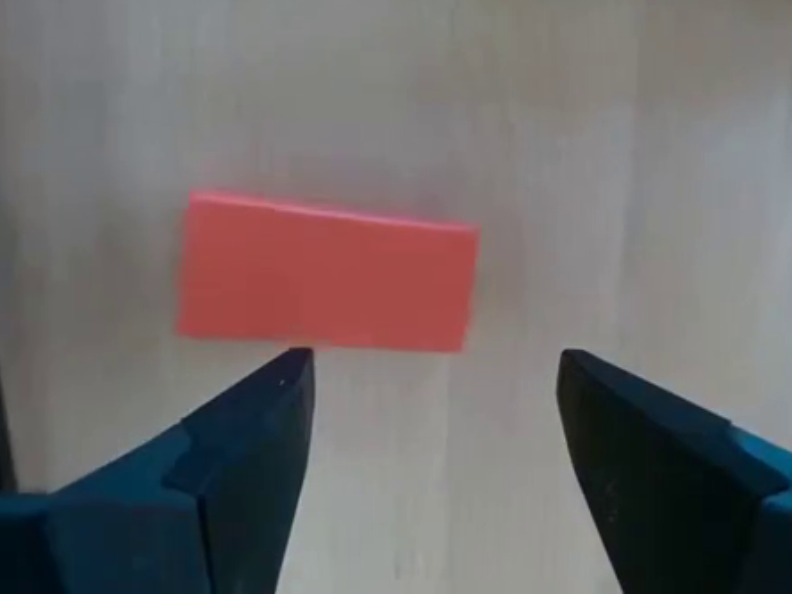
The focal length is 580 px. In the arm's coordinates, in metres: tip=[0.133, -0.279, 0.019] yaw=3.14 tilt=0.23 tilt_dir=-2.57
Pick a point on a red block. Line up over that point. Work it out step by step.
Red block: pixel (327, 273)
Spot straight below the gripper: (419, 338)
Gap right in the picture ≈ -0.020 m
Gap up in the picture ≈ 0.015 m
Picture right, in the arm's axes = (cos(yaw), sin(yaw)) = (cos(3.14), sin(3.14)) = (-1.000, 0.002)
Picture up, in the arm's axes = (-sin(yaw), cos(yaw)) = (-0.002, -1.000)
Move = gap right * picture right + gap up * picture up = -0.020 * (-1.000, 0.002) + 0.015 * (-0.002, -1.000) = (0.020, -0.015) m
Goal = tip + move = (0.133, -0.279) + (0.020, -0.015) = (0.153, -0.294) m
Length of the move = sqrt(0.020^2 + (-0.015)^2) = 0.025 m
Lined up to begin with (within 0.02 m)? 0.025 >= 0.02, so no
